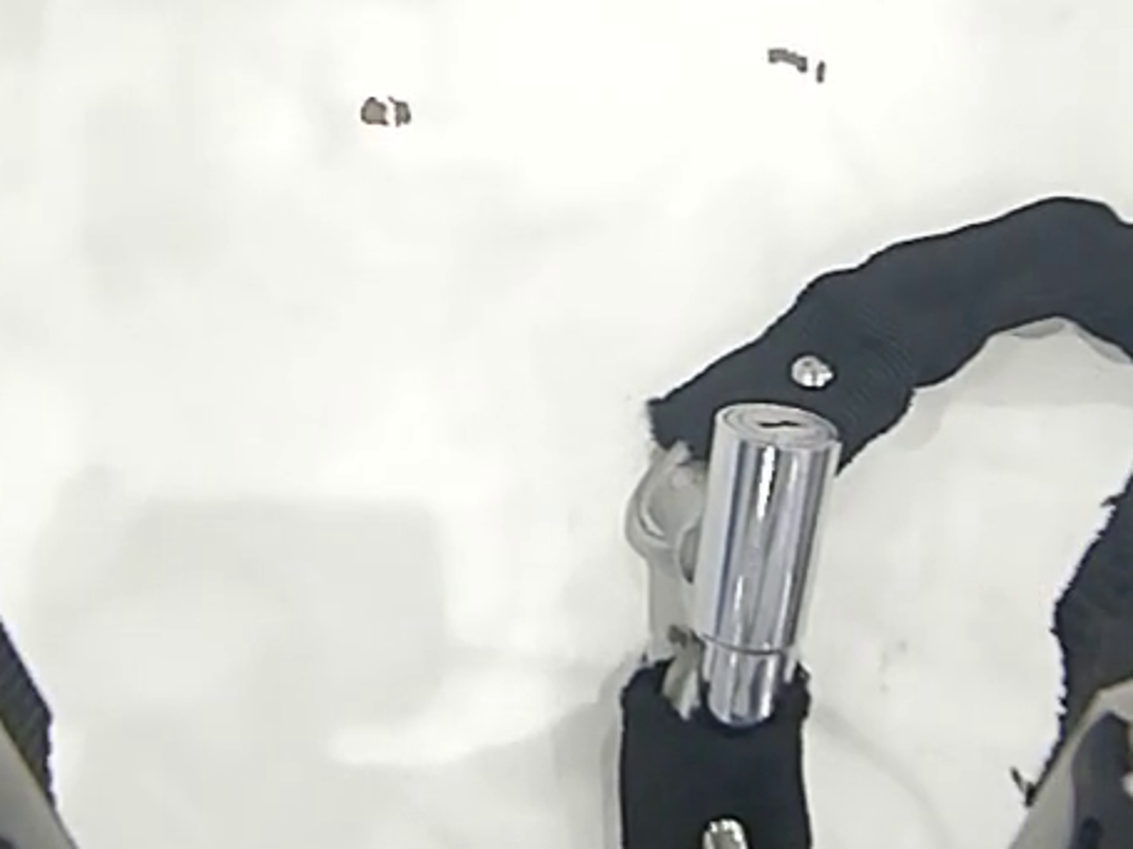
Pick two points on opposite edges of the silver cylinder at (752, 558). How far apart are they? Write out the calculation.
Physical span: about 4.9 cm
Opposite edges: (720, 720), (783, 408)
Span in pixels = sqrt((783 - 720)^2 + (720 - 408)^2) = 318 px
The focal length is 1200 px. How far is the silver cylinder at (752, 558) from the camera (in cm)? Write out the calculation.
Depth = focal length * physical span / span in pixels = 1200 * 4.9 / 318 = 18.5 cm
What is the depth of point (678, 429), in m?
0.213
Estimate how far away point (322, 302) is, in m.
0.217
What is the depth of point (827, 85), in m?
0.234
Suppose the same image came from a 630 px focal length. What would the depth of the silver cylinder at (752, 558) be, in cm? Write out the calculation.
Depth = focal length * physical span / span in pixels = 630 * 4.9 / 318 = 9.7 cm
